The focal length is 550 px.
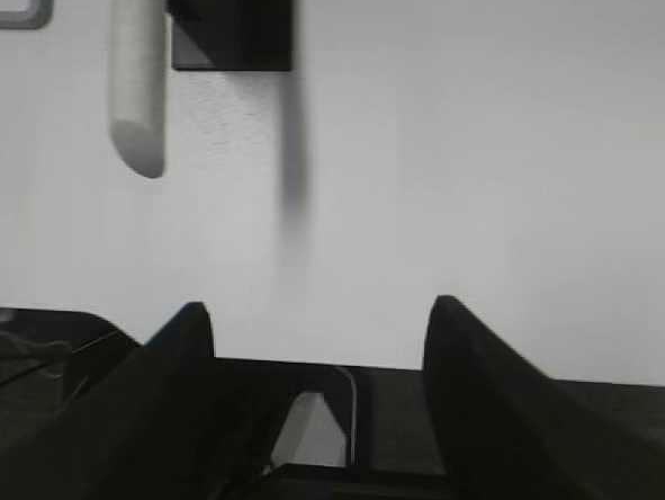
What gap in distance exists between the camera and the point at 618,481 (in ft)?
0.209

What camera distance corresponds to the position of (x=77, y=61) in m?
0.363

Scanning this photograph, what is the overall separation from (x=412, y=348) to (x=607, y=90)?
0.195m

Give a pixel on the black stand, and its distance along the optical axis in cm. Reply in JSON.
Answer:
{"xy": [232, 24], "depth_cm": 32.1}

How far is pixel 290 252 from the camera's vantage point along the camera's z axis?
0.349 metres

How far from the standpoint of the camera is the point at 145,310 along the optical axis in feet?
1.172

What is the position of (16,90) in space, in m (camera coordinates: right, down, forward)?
(-0.212, -0.107, 0.367)

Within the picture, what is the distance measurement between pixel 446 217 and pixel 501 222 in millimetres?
33

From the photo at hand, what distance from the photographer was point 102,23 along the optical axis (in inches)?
14.27

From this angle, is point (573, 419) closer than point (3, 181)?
Yes

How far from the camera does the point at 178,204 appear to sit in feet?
1.168

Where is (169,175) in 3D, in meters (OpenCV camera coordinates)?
(-0.106, -0.049, 0.357)

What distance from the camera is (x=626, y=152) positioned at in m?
0.331

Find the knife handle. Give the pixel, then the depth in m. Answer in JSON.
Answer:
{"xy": [137, 81], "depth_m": 0.206}

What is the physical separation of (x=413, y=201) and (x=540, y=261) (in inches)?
3.30

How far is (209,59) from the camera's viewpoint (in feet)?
1.097

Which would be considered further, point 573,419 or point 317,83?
point 317,83

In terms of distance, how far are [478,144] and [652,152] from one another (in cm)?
10.0

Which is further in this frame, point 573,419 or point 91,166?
point 91,166
